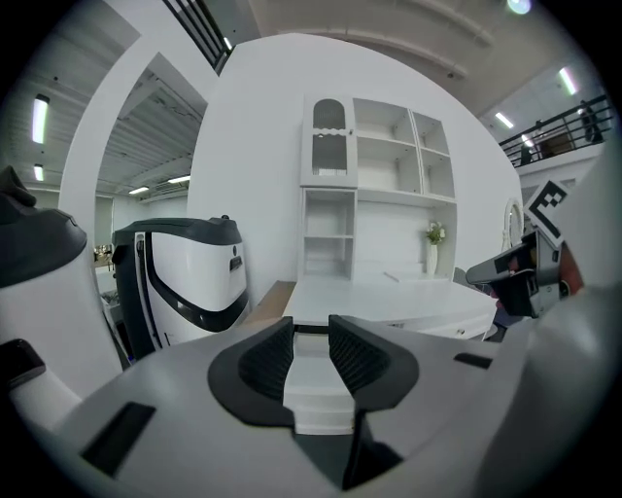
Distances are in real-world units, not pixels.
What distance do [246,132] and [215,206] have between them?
0.640 metres

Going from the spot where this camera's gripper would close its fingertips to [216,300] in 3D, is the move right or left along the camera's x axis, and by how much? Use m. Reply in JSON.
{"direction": "left", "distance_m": 0.393}

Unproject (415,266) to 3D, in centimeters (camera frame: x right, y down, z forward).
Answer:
(77.0, 14.3, 93.7)

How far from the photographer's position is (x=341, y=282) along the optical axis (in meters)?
0.760

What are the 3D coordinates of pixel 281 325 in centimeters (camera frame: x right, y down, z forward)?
(-2.0, 5.5, 9.5)

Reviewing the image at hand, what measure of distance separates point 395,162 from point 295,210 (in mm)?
808

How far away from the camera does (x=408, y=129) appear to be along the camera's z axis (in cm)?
69.5

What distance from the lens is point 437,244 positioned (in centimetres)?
84.8

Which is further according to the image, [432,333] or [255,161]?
[255,161]

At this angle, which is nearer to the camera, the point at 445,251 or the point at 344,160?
the point at 344,160

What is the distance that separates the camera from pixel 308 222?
0.971 m

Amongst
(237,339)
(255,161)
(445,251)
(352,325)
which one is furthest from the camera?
(255,161)

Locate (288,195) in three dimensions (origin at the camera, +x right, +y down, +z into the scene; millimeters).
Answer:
(-151, -351, 962)

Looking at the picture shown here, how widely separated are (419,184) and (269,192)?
3.124ft

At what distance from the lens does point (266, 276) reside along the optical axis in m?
1.024

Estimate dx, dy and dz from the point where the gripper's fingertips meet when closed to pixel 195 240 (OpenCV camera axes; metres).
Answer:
(-0.438, -0.079, 0.361)

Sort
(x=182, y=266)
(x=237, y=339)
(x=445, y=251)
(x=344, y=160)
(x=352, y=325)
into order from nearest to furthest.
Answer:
(x=237, y=339) → (x=352, y=325) → (x=182, y=266) → (x=344, y=160) → (x=445, y=251)

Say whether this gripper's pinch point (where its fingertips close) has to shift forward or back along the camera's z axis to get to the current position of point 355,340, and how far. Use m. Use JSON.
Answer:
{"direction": "back", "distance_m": 0.030}

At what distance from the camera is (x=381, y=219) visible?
94.4 centimetres

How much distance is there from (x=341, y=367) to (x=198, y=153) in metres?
1.635

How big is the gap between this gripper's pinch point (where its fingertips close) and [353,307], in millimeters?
426

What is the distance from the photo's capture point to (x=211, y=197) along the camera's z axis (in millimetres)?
1000

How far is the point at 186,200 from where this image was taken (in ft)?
10.513

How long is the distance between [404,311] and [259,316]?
1.752 ft

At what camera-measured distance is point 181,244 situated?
1.448 feet

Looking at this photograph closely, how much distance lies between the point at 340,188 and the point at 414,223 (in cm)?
65.9
